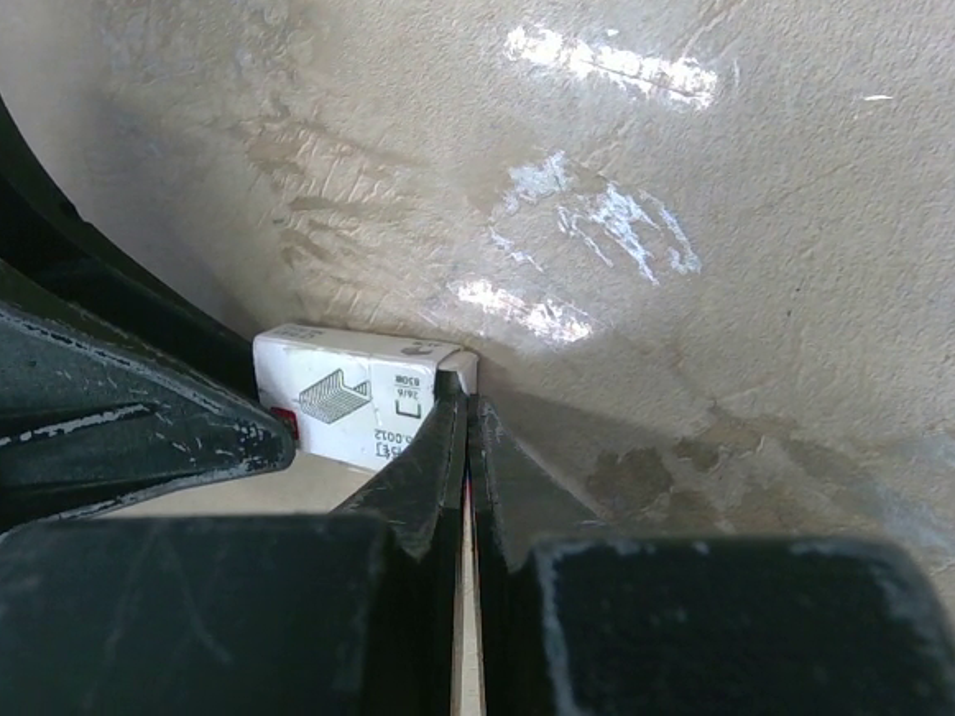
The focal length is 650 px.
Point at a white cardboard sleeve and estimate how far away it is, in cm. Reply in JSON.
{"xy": [354, 394], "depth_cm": 15.6}
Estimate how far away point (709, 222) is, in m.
0.124
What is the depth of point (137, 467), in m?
0.156
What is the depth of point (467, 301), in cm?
15.6
